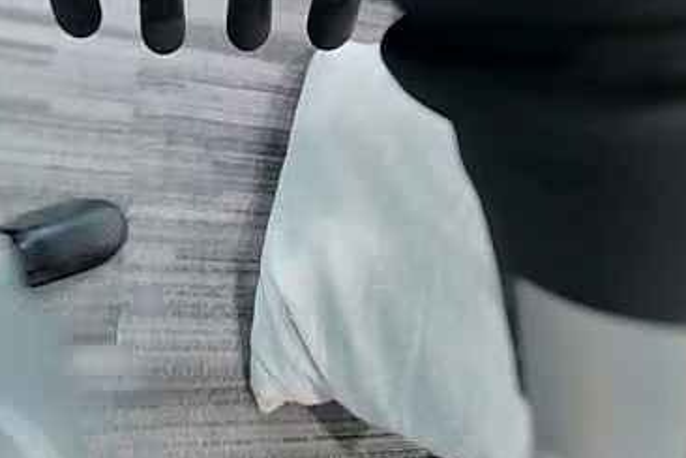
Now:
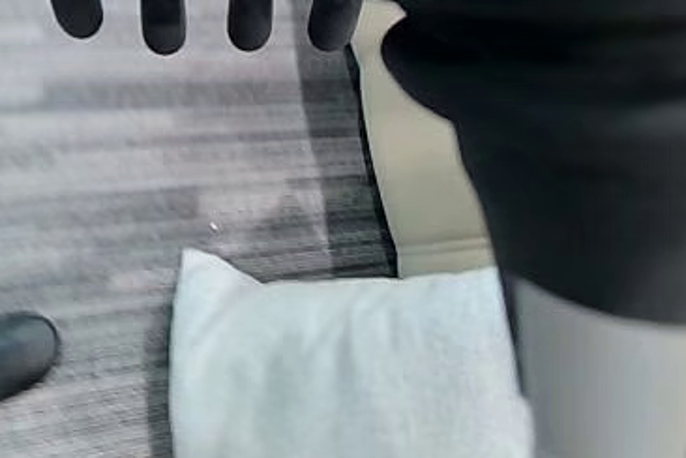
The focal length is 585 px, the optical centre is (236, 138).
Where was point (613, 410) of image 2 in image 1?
on the gripper
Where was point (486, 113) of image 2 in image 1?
on the gripper
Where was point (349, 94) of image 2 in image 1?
hidden
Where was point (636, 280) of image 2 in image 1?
on the gripper
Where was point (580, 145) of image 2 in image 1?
on the gripper
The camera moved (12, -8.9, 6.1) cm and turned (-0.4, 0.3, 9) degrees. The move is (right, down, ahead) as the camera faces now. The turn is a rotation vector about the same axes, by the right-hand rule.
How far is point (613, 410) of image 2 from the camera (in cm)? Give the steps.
Same point in image 1: it moves with the camera, so can't triangulate
Depth by eye ~ 6.4 cm
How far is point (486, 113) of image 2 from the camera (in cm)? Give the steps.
Same point in image 1: it moves with the camera, so can't triangulate
Depth by eye ~ 6.2 cm
